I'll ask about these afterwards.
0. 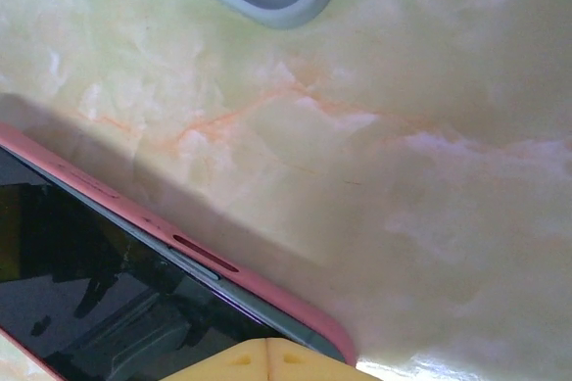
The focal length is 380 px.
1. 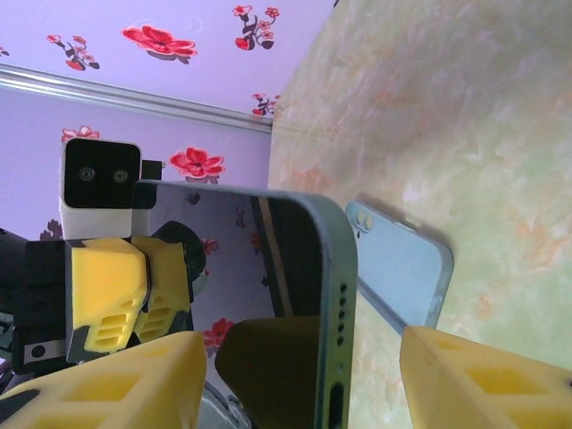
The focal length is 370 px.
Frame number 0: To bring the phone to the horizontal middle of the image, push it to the right.
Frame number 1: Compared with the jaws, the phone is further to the right in the image.
